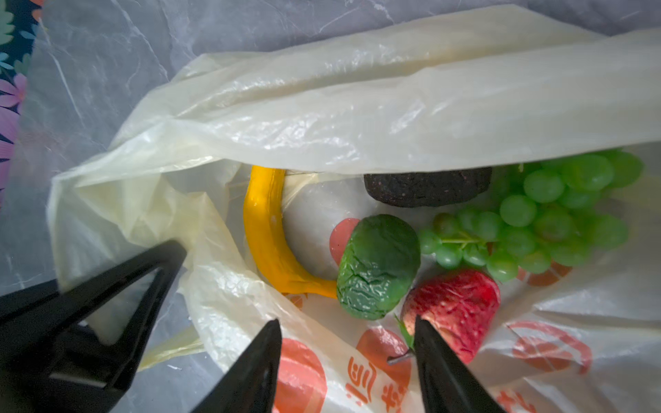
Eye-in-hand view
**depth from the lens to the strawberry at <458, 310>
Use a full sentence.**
The strawberry at <458, 310> has a depth from the camera of 14.5 cm.

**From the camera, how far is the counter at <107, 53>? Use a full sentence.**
The picture puts the counter at <107, 53> at a depth of 30.2 cm.

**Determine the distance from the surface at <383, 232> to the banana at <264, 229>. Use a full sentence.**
Between the surface at <383, 232> and the banana at <264, 229>, the distance is 9.9 cm.

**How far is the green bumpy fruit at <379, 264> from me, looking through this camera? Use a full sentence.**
The green bumpy fruit at <379, 264> sits 14.9 cm from the camera.

